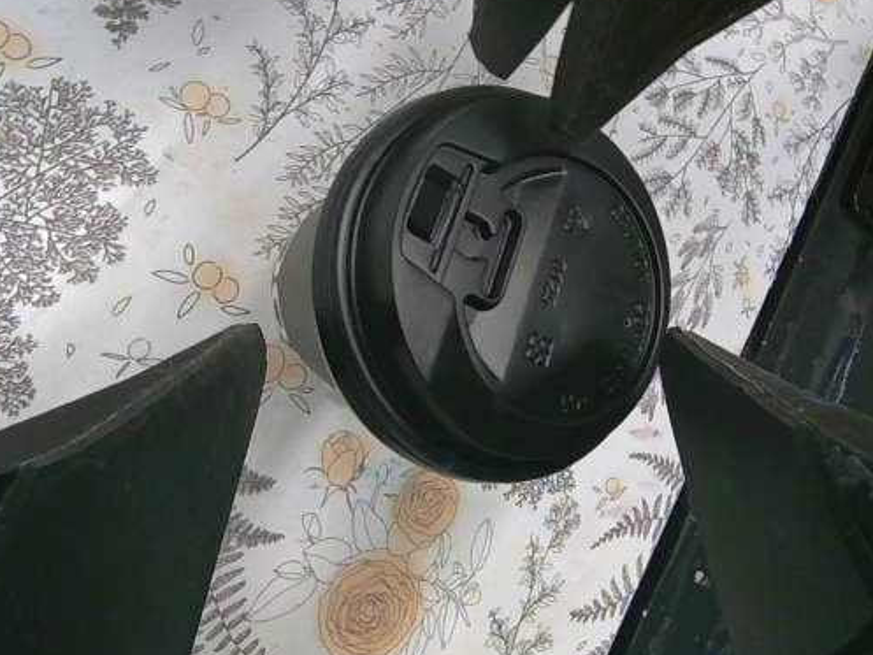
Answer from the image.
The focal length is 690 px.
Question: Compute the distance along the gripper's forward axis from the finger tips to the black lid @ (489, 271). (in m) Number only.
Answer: 0.009

